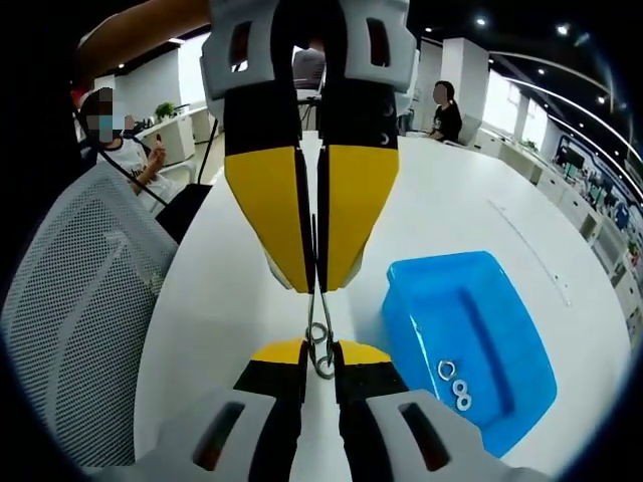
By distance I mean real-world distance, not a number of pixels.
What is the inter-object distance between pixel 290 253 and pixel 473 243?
295 millimetres

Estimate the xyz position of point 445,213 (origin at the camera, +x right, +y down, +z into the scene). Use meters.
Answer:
(0.199, -0.054, 0.305)

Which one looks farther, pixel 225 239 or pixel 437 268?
pixel 225 239

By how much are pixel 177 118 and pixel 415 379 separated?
11.869 feet

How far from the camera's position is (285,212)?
6.0cm

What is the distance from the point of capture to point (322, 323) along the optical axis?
0.561 feet

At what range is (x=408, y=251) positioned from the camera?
0.238 m

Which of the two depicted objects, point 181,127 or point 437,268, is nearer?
point 437,268

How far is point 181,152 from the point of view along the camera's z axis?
99.34 inches

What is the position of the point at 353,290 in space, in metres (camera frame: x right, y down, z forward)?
(0.028, 0.042, 0.197)

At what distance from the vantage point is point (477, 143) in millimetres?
2451

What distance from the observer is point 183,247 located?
230 millimetres

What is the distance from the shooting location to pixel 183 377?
121 mm

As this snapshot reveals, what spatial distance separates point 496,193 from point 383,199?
55.3 centimetres

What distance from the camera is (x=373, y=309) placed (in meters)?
0.182

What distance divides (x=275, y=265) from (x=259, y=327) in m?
0.122

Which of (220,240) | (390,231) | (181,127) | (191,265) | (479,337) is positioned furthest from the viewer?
(181,127)

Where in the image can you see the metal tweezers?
[312, 319]
